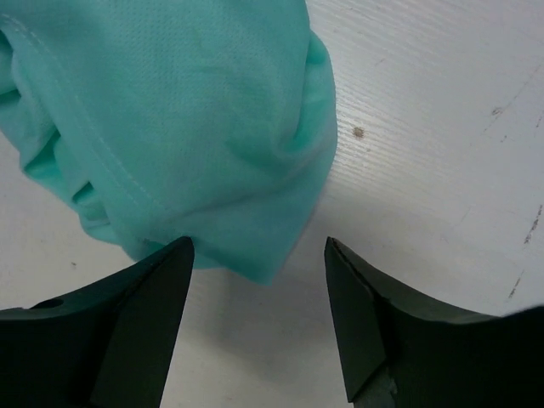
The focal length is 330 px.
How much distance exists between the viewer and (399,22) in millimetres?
173

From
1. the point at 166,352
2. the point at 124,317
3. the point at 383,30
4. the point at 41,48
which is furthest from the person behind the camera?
the point at 383,30

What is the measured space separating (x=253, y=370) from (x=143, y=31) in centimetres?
19.2

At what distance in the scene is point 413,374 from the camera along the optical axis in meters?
0.062

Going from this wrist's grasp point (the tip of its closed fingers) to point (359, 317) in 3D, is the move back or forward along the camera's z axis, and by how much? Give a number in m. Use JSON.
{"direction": "back", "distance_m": 0.053}

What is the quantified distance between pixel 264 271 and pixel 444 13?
0.543 feet

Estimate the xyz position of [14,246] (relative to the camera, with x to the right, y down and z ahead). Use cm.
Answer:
(-16.0, 2.3, 20.4)

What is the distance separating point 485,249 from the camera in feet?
0.616

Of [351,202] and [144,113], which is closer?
[144,113]

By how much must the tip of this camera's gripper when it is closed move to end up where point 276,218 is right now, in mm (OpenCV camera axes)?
(8, -12, 18)

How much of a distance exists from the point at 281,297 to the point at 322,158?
0.284 ft

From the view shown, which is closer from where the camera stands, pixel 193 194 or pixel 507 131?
pixel 193 194

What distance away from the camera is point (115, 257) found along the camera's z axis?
201 mm

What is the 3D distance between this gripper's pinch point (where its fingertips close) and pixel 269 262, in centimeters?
3.2

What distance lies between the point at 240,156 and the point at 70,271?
0.447 ft

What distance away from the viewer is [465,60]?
174 millimetres

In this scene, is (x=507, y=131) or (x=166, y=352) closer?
(x=166, y=352)

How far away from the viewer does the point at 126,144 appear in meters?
0.146

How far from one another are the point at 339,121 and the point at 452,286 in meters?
0.116

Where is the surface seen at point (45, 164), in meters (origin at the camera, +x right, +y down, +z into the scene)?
(-0.116, -0.023, 0.169)

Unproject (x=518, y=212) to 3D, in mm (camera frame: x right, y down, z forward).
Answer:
(137, 2, 184)

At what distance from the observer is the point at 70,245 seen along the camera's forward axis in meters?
0.202

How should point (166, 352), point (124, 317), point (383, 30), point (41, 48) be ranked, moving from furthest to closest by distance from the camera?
point (383, 30), point (41, 48), point (166, 352), point (124, 317)

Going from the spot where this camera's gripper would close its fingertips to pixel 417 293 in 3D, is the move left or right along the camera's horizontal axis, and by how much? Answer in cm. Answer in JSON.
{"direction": "right", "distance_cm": 4.5}

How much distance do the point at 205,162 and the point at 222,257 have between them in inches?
2.08

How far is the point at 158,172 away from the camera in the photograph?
149 millimetres

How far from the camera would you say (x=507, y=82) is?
0.571 feet
